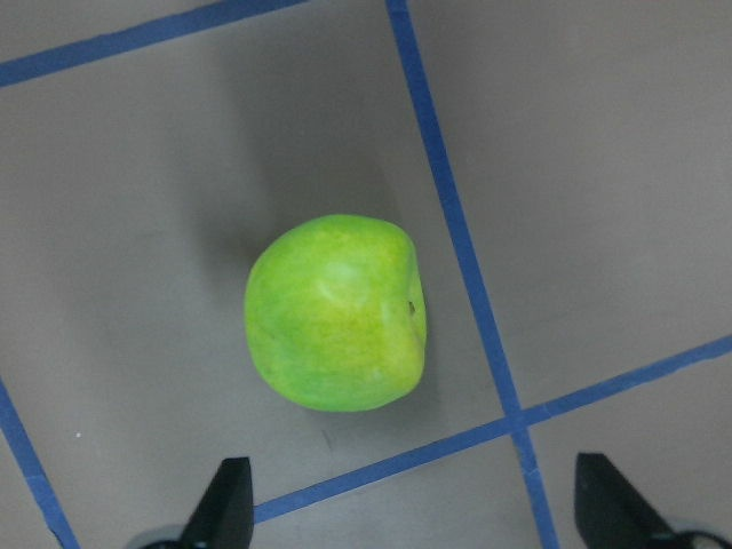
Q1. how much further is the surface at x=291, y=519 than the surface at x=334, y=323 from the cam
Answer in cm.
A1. I'd say 8.9 centimeters.

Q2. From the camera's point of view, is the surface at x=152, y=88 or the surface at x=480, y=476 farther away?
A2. The farther one is the surface at x=480, y=476.

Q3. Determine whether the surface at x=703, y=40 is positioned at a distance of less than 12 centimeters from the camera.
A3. no

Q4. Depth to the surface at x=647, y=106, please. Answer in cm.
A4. Roughly 27.3 centimeters from the viewpoint.

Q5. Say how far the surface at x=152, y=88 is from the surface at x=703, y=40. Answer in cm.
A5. Around 27.5 centimeters.

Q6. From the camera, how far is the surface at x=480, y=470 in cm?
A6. The depth is 29.1 centimeters.

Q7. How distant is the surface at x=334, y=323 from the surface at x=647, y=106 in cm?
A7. About 20.5 centimeters apart.

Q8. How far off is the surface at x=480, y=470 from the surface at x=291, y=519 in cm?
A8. Approximately 10.6 centimeters.

